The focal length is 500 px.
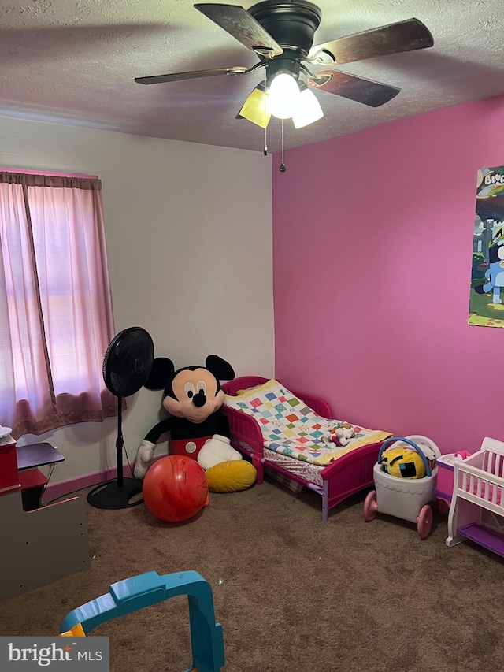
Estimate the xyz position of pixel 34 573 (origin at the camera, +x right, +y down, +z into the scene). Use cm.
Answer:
(-107, 116, 244)

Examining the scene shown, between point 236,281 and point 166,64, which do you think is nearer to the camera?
point 166,64

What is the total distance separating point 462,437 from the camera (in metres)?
2.97

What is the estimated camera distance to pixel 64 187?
120 inches

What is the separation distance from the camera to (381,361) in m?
3.40

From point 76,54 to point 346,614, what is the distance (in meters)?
2.62

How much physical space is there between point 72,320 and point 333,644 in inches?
90.8

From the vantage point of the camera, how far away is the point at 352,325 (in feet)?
11.8

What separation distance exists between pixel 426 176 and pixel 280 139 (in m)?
1.10

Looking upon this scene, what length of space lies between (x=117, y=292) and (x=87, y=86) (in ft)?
4.49

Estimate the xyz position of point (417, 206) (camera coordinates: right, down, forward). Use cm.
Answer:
(102, -80, 307)

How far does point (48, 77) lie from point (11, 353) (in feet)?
5.03

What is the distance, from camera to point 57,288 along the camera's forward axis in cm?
311

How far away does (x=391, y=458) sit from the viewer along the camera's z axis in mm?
2871

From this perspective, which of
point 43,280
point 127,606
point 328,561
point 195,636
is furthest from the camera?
point 43,280

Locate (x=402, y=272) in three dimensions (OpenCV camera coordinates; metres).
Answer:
(0.97, -0.41, 3.20)

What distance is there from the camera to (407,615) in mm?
2172

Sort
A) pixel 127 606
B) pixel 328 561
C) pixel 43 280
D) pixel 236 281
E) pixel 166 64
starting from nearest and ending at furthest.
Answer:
pixel 127 606, pixel 166 64, pixel 328 561, pixel 43 280, pixel 236 281

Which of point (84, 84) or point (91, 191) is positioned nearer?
point (84, 84)

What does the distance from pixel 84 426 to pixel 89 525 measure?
2.22 feet

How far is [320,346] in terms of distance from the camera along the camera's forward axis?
3.87 m

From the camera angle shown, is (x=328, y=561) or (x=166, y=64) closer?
(x=166, y=64)

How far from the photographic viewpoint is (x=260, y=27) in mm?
1432
